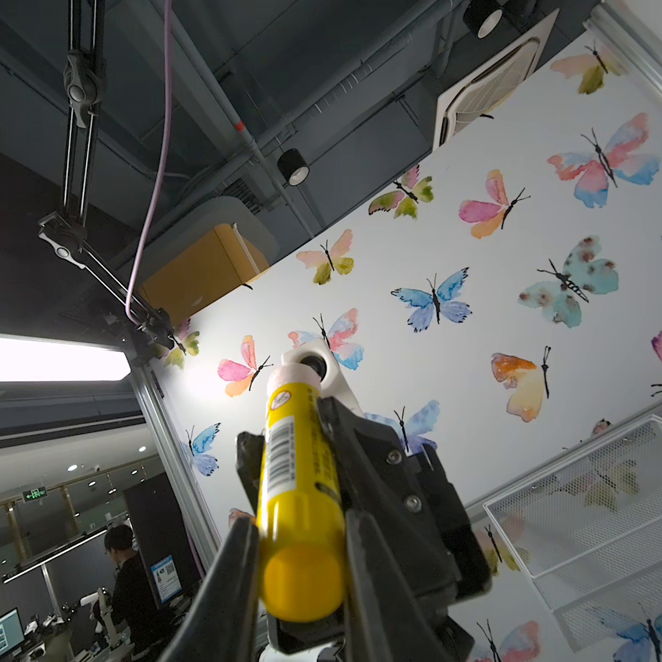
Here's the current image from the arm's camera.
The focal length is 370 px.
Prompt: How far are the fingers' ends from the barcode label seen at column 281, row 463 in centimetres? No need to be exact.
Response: 2 centimeters

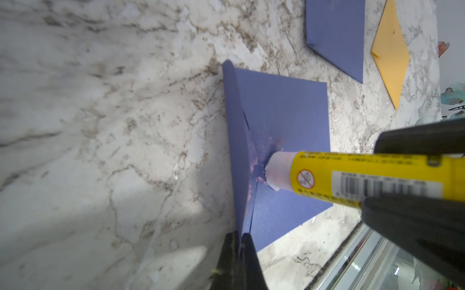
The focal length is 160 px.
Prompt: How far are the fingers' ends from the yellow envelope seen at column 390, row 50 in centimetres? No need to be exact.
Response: 32 centimeters

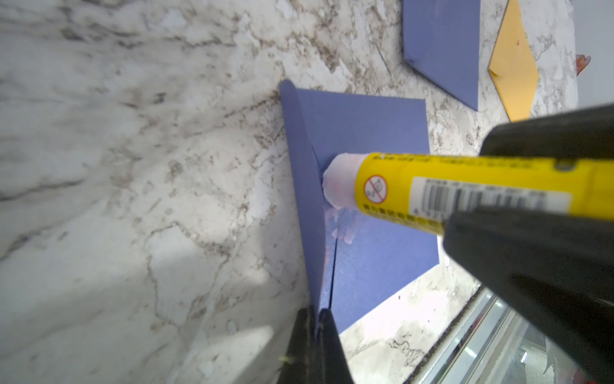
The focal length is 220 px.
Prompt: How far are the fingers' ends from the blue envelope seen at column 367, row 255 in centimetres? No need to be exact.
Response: 4 centimeters

